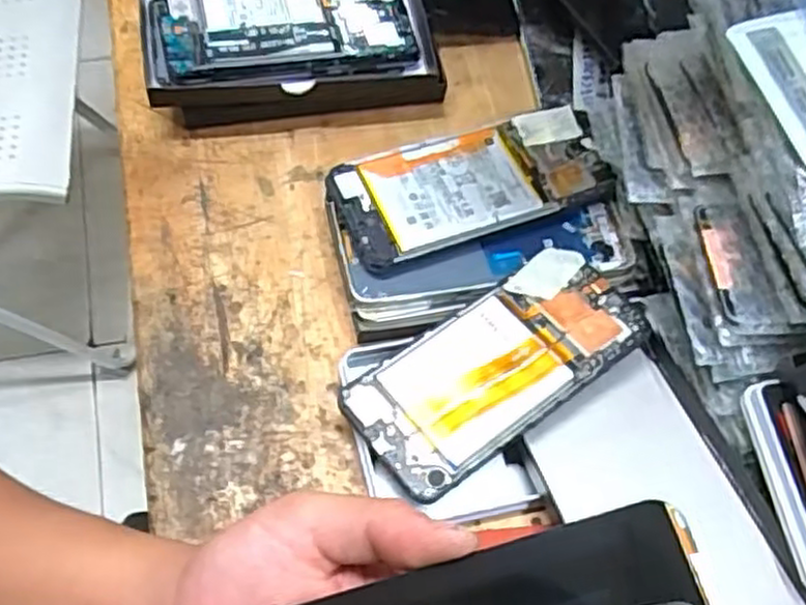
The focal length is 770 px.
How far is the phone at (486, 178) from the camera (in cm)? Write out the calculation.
Edge pixels: (338, 222), (590, 138)
Actual span across the view ≈ 15.9 cm
Span in pixels = √((590 - 338)² + (222 - 138)²) = 266 px
Depth = focal length · actual span / span in pixels = 770 · 15.9 / 266 = 46.0 cm
